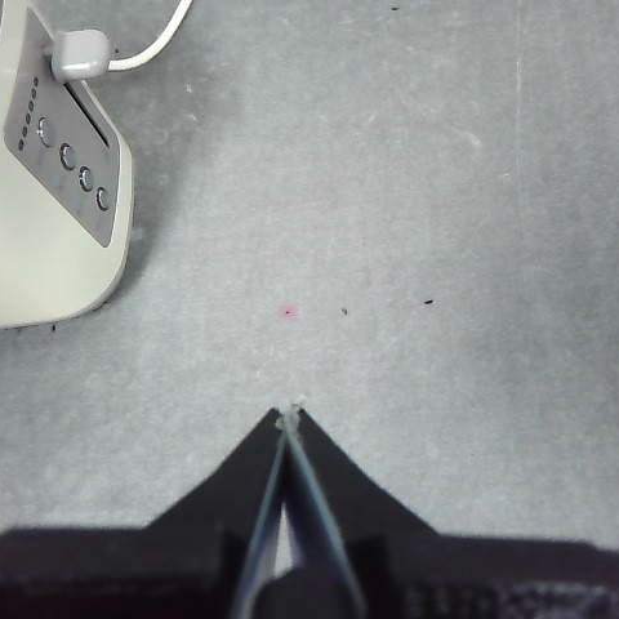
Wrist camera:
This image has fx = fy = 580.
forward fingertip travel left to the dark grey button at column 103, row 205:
23.2 cm
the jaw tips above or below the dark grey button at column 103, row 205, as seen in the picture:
Below
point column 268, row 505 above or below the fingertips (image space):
Below
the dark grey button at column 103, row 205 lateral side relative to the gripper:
Left
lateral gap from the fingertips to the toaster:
13.5 cm left
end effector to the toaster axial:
15.5 cm
